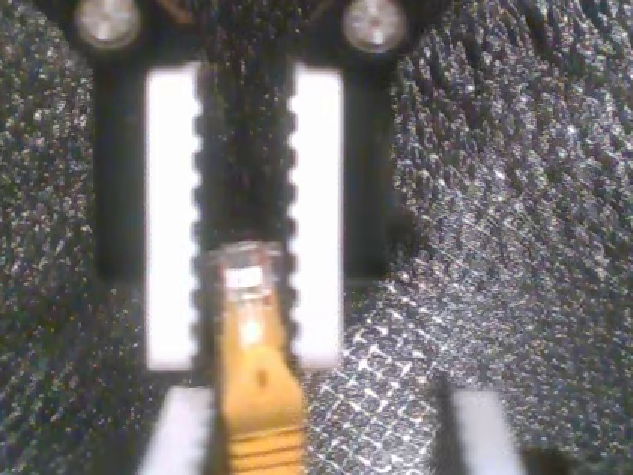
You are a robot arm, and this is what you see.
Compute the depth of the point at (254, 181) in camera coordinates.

43.0 centimetres.

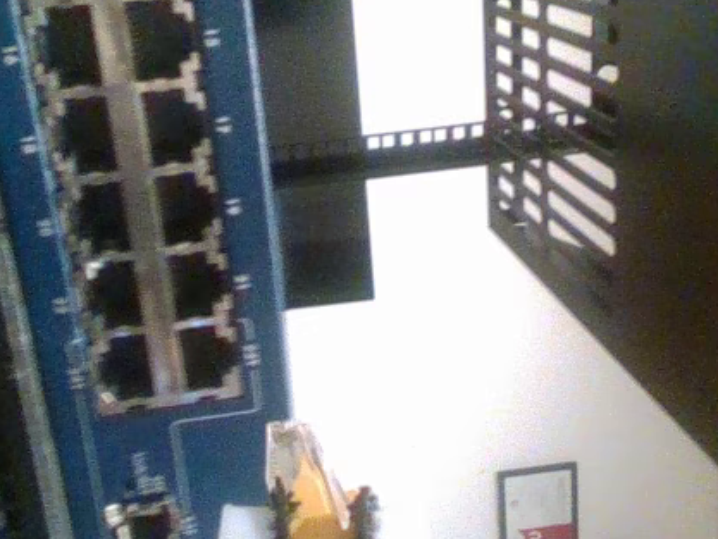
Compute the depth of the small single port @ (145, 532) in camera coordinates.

19.7 centimetres.

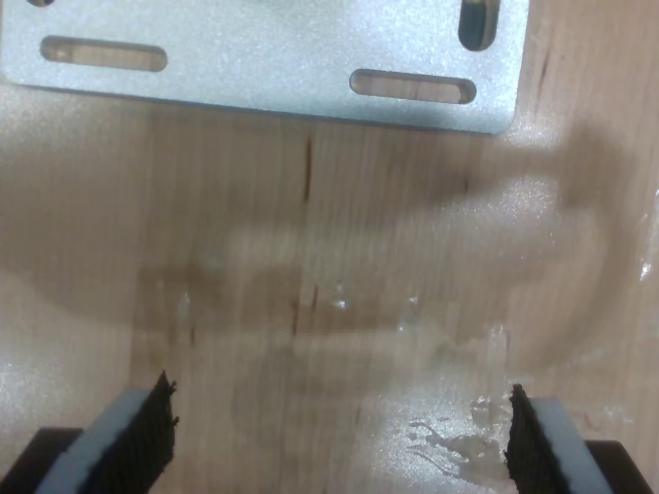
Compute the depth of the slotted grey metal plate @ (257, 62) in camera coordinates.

16.3 centimetres.

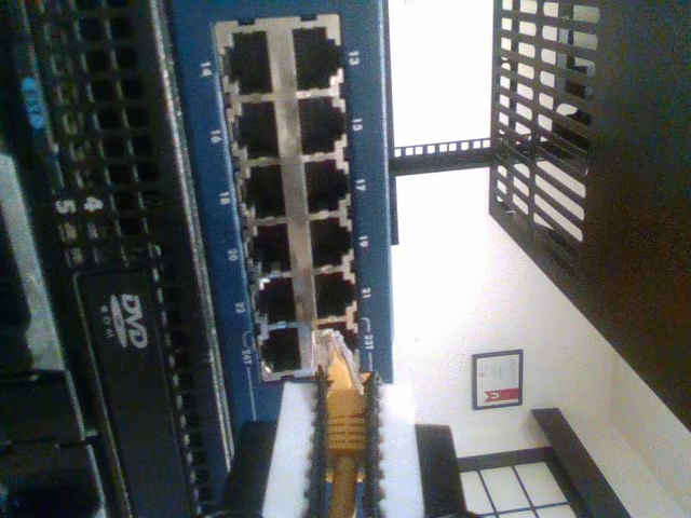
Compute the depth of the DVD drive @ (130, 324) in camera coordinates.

14.7 centimetres.

